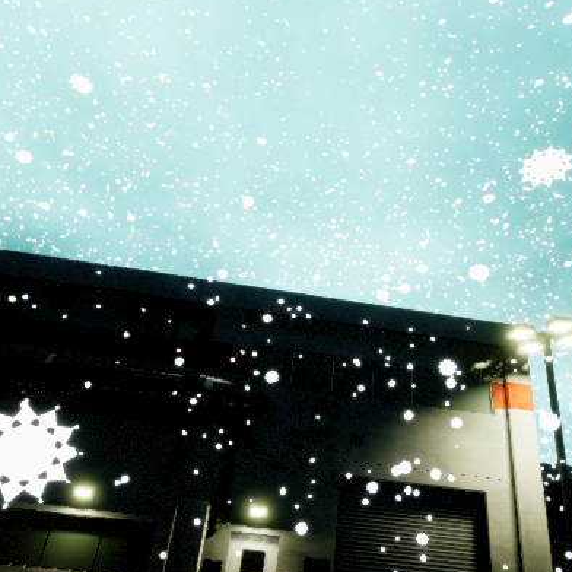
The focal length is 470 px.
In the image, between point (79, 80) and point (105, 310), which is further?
point (105, 310)

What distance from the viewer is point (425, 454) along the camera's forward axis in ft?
50.1

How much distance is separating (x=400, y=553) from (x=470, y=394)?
618cm

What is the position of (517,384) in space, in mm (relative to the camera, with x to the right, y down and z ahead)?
(8695, 3784, 16623)

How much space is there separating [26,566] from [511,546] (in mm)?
14702

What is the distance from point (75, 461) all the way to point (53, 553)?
8.51 ft

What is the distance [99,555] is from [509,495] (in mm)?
13157

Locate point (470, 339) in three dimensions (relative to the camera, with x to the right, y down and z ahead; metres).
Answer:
(7.16, 2.17, 17.42)

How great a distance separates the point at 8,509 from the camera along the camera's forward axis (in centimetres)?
1376

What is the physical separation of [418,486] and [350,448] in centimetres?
261

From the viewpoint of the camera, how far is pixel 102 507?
13.8 meters

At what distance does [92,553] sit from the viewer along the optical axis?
13.3 meters

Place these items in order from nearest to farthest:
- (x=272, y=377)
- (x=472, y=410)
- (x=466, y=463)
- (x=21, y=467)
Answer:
(x=21, y=467)
(x=272, y=377)
(x=466, y=463)
(x=472, y=410)

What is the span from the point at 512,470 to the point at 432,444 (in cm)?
289

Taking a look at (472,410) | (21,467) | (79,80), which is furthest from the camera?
(472,410)

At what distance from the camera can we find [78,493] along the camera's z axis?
13816 mm

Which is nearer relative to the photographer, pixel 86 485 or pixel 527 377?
pixel 86 485

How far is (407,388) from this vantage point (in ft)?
54.4

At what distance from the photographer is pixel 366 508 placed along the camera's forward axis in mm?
14517

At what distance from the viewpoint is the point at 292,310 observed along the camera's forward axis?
17.5 m

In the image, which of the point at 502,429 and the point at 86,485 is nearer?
the point at 86,485

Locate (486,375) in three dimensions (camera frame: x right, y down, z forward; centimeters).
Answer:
(765, 351, 1694)

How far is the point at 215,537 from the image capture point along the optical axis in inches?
534
